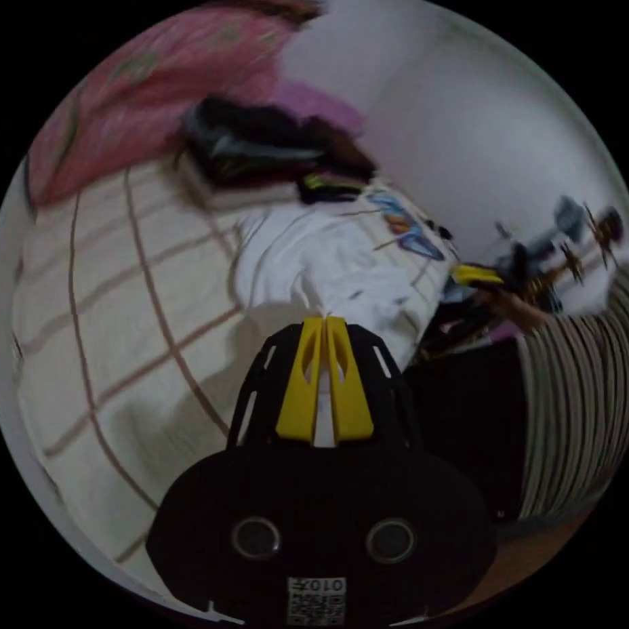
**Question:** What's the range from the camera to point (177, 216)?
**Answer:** 37.5cm

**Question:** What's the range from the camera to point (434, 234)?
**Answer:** 120.7cm

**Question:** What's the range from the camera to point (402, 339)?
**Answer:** 51.1cm

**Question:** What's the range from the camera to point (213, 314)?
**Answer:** 31.8cm

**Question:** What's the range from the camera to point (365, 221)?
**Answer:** 74.7cm

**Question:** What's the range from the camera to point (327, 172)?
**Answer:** 51.8cm

